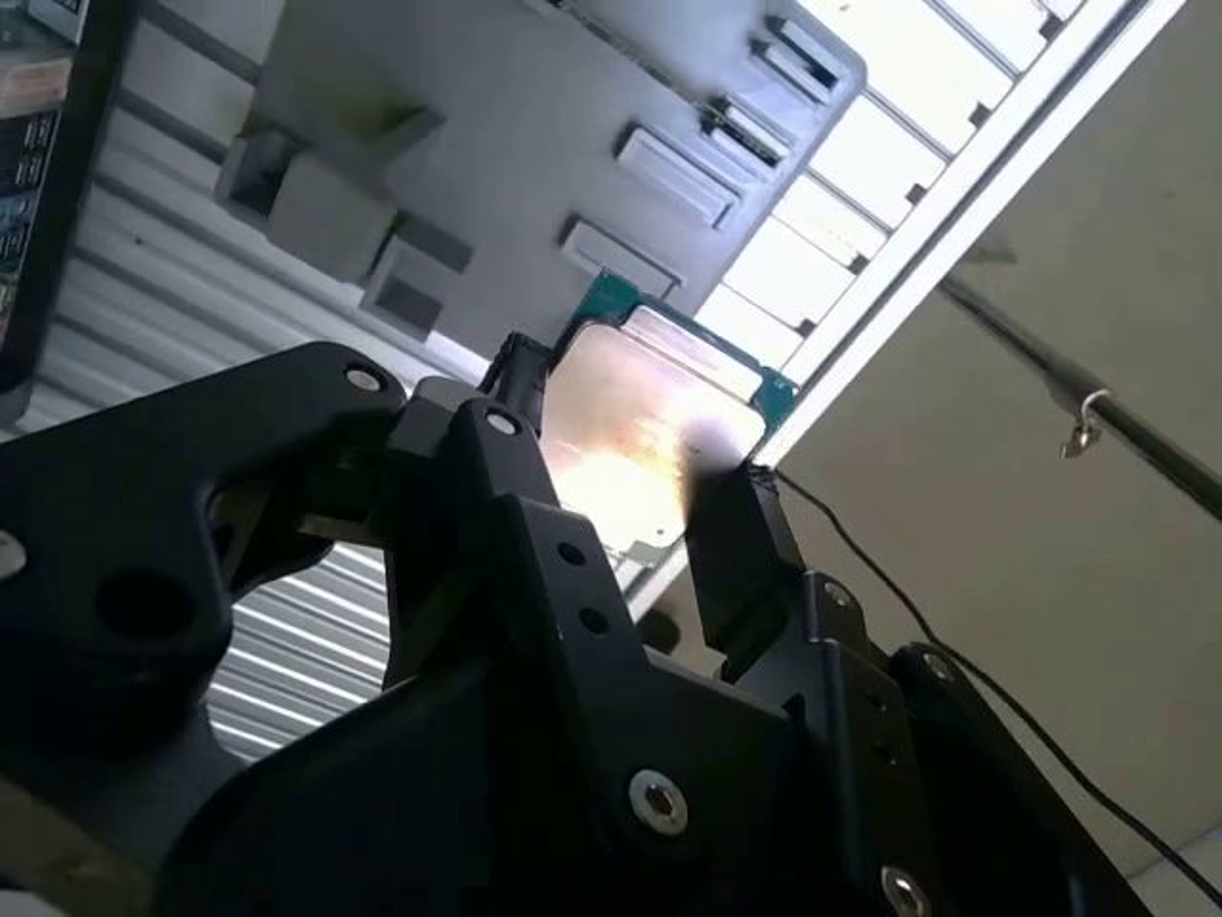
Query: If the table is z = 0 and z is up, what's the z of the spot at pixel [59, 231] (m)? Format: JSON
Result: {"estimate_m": 0.015}
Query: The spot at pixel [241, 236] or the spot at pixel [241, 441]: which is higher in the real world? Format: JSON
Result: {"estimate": "spot at pixel [241, 441]"}
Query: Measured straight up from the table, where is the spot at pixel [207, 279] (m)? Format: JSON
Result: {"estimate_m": 0.000}
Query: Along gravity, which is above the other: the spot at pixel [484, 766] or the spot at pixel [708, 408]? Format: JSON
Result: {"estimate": "spot at pixel [484, 766]"}
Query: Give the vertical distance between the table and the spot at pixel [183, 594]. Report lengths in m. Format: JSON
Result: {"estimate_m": 0.308}
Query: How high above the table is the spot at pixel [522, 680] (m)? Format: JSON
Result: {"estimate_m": 0.306}
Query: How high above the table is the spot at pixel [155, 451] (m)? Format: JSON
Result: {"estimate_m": 0.292}
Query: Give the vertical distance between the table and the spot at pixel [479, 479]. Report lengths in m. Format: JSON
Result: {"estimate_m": 0.278}
